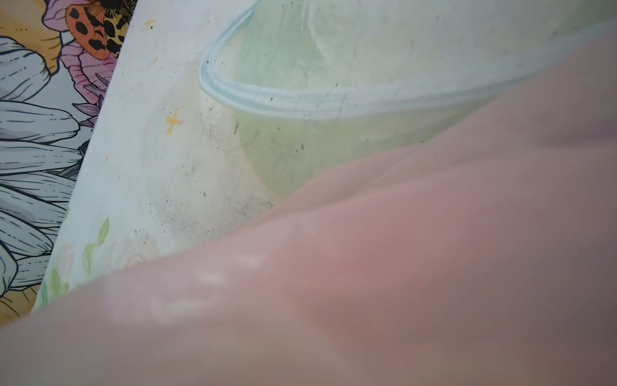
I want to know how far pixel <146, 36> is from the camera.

I'd estimate 23.8 centimeters.

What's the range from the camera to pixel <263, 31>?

About 16.8 centimeters from the camera.

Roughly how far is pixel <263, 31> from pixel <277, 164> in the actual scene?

That's roughly 10.4 centimeters.

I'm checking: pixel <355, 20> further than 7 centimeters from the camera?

Yep

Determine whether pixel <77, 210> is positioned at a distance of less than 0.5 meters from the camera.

Yep

